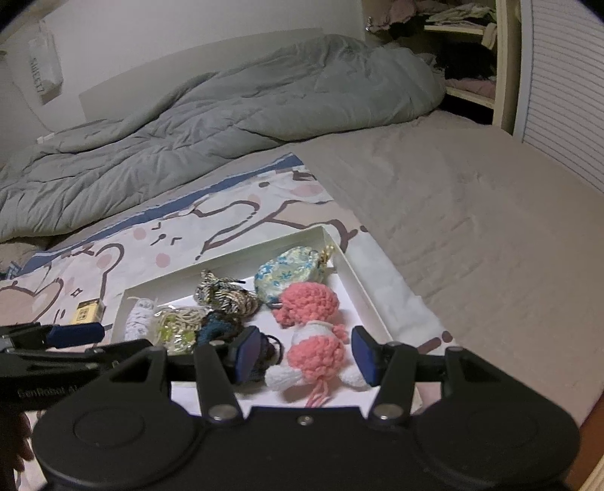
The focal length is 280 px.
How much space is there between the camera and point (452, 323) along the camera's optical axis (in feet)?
1.029

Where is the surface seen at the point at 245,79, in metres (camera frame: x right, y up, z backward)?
(-0.232, 0.680, -0.865)

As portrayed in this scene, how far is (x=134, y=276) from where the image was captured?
1.463 ft

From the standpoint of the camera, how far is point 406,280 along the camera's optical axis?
0.378m

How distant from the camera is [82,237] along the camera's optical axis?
2.001 feet

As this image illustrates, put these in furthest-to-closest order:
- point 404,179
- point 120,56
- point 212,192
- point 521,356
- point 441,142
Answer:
1. point 120,56
2. point 441,142
3. point 212,192
4. point 404,179
5. point 521,356

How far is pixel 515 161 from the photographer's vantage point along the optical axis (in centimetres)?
56.4

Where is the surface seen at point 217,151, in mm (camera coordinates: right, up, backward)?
(-260, 317, -730)

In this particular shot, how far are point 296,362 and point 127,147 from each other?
941mm

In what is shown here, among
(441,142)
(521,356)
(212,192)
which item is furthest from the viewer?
(441,142)

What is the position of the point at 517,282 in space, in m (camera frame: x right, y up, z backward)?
(0.309, -0.029, -0.331)

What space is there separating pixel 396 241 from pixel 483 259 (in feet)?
0.483

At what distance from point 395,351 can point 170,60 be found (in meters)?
1.330

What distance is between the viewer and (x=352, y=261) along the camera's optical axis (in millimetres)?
373

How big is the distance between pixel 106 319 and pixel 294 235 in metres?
0.346

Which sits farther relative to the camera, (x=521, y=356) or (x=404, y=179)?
(x=404, y=179)

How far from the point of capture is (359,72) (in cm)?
83.5

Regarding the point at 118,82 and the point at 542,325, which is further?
the point at 118,82

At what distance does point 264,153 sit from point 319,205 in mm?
374

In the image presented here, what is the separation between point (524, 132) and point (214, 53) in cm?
123.2

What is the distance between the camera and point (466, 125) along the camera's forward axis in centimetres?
75.2

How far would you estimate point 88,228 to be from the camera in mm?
649

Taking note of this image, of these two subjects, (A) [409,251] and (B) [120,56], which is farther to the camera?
(B) [120,56]
